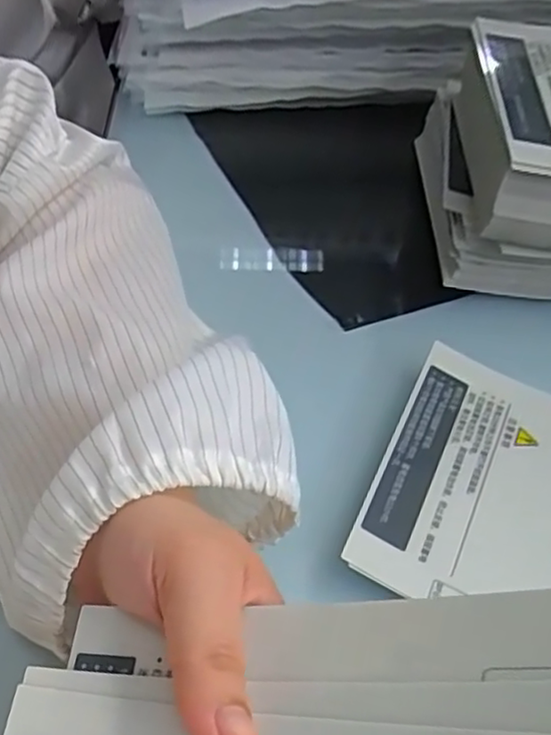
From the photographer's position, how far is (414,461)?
295mm

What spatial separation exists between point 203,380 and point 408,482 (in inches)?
4.25

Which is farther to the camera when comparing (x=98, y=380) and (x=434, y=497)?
(x=434, y=497)

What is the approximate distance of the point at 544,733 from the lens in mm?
134

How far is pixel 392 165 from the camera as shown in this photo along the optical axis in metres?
0.52

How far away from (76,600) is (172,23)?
1.206 ft

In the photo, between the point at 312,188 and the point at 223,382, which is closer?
the point at 223,382

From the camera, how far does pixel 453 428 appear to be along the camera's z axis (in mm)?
313

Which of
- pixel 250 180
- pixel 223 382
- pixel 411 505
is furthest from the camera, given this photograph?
pixel 250 180

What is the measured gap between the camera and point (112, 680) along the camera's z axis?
172 millimetres

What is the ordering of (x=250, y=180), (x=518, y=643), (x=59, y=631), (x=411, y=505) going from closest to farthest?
(x=518, y=643)
(x=59, y=631)
(x=411, y=505)
(x=250, y=180)

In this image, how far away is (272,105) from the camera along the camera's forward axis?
0.49 meters

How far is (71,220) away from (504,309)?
0.761 feet

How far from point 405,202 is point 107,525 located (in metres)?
0.39

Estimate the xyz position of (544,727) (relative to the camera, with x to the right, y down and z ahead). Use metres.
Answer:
(0.055, 0.075, 0.135)

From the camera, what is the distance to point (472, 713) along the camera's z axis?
14.3 centimetres

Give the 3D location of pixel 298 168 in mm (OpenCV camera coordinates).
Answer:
(10, -135, 519)

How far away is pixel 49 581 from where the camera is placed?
0.19 metres

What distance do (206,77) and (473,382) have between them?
0.28 m

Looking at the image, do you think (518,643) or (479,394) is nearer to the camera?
(518,643)

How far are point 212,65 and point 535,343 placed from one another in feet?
0.89

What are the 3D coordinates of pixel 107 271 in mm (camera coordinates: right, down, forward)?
(-75, -39, 288)

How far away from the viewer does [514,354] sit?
0.41m
